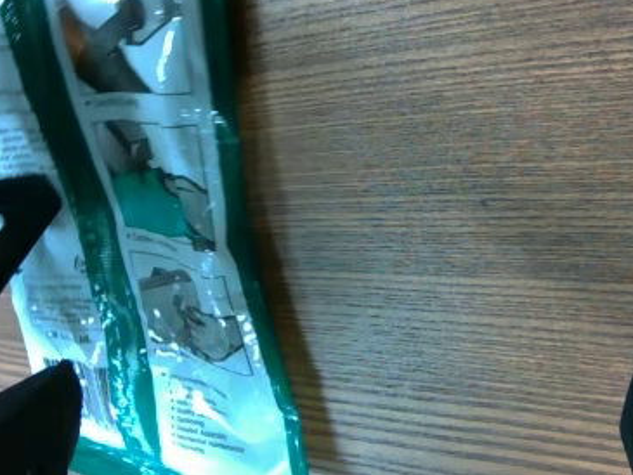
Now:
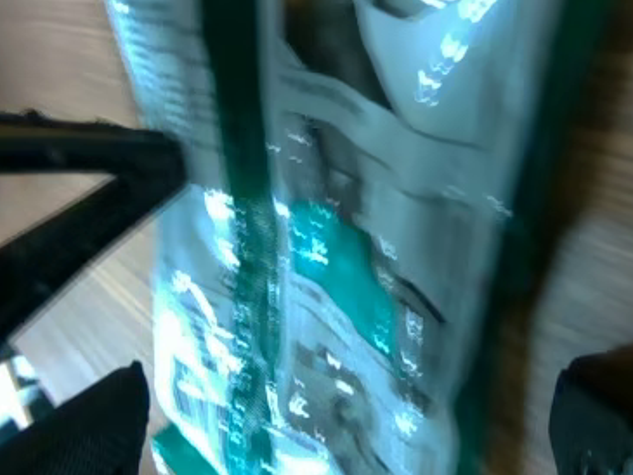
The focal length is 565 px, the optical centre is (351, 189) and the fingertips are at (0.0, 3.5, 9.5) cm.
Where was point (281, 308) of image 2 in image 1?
[123, 262]
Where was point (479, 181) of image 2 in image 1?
[196, 106]
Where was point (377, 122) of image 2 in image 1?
[144, 102]
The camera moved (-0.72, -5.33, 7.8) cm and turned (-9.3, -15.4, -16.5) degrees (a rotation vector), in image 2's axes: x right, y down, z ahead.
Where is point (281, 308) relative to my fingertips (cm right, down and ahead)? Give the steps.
Same point in image 1: (123, 262)
Lens distortion: small
With the camera's turn undone = (123, 262) rotated by (9.3, 15.4, 16.5) degrees = (287, 127)
Shift in y = 127 − 308 = -181 px
Pixels from centre = 127 − 189 = -62 px
Depth = (focal length × move down − pixels from centre × move ahead) ÷ shift = (565 × (-5.33) − (-62) × 7.8) ÷ (-181) = (-3011.45 − (-483.6)) ÷ (-181) = -2527.85 ÷ (-181) = 14.0 cm
Right of the camera = (x − centre x) × depth ÷ focal length = (281 − 351) × 14.0 ÷ 565 = -1.7 cm
Down from the camera = (y − centre y) × depth ÷ focal length = (308 − 189) × 14.0 ÷ 565 = 2.9 cm
Offset = (right, down, depth) − fingertips = (-1.7, 2.9, 14.0) − (0.0, 3.5, 9.5) = (-1.7, -0.6, 4.5) cm
Between the fingers? no
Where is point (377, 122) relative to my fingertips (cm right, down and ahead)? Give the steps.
Same point in image 1: (144, 102)
Lens distortion: small
With the camera's turn undone = (144, 102) rotated by (9.3, 15.4, 16.5) degrees = (343, -21)
Shift in y = -21 − 122 = -143 px
Pixels from centre = -21 − 189 = -210 px
Depth = (focal length × move down − pixels from centre × move ahead) ÷ shift = (565 × (-5.33) − (-210) × 7.8) ÷ (-143) = (-3011.45 − (-1638)) ÷ (-143) = -1373.45 ÷ (-143) = 9.6 cm
Right of the camera = (x − centre x) × depth ÷ focal length = (377 − 351) × 9.6 ÷ 565 = 0.4 cm
Down from the camera = (y − centre y) × depth ÷ focal length = (122 − 189) × 9.6 ÷ 565 = -1.1 cm
Offset = (right, down, depth) − fingertips = (0.4, -1.1, 9.6) − (0.0, 3.5, 9.5) = (0.4, -4.6, 0.1) cm
Between the fingers? no
